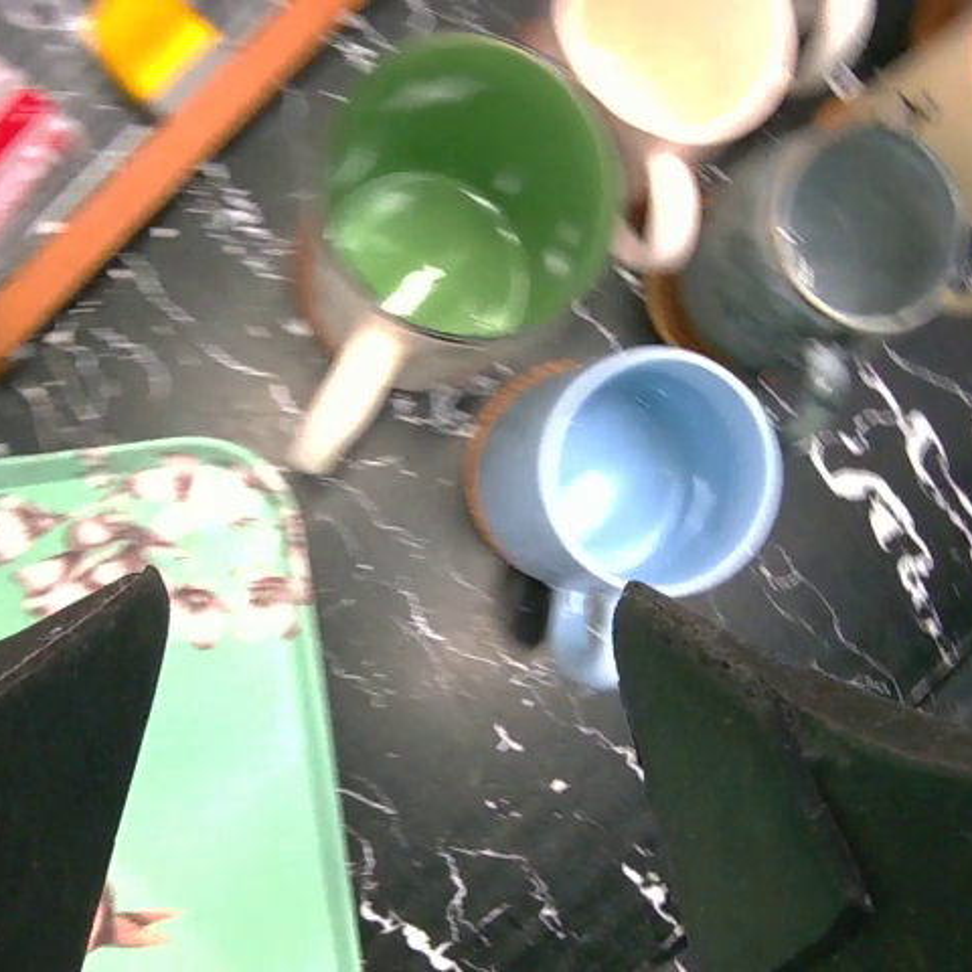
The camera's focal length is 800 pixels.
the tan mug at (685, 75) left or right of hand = Right.
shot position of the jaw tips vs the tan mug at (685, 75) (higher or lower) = Lower.
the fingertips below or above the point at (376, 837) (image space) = Above.
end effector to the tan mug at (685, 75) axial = 25cm.
